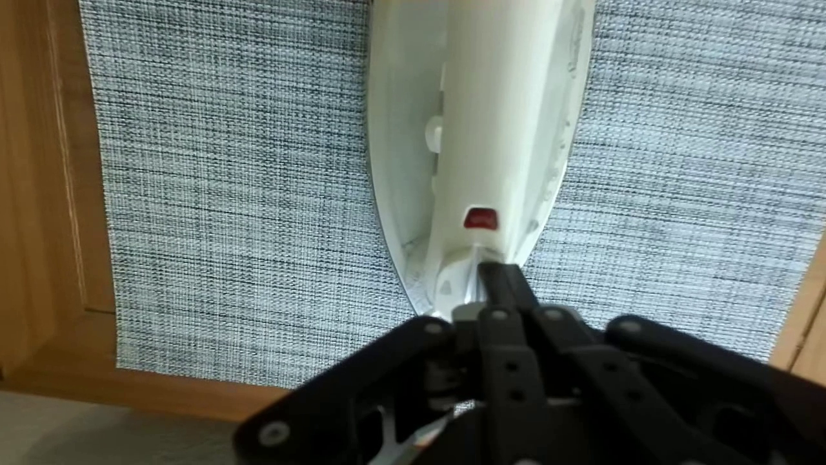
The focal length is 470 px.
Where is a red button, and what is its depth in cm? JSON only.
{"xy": [480, 220], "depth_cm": 18.0}
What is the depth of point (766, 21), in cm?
25.0
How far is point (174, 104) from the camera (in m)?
0.280
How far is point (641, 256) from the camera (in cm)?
29.7
